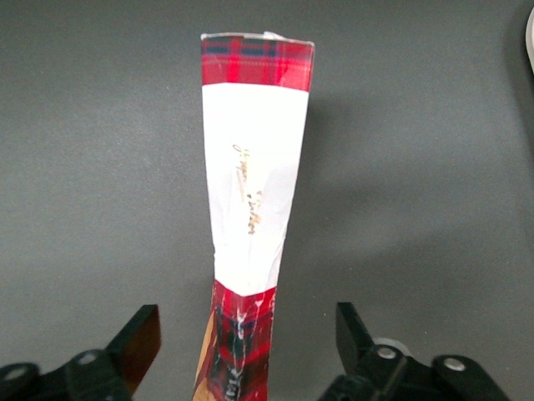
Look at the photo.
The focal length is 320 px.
Determine whether the red cookie box at pixel (253,210) is within 10 centimeters of the end-effector fingertips. Write 1 for yes and 0 for no.
=> 1
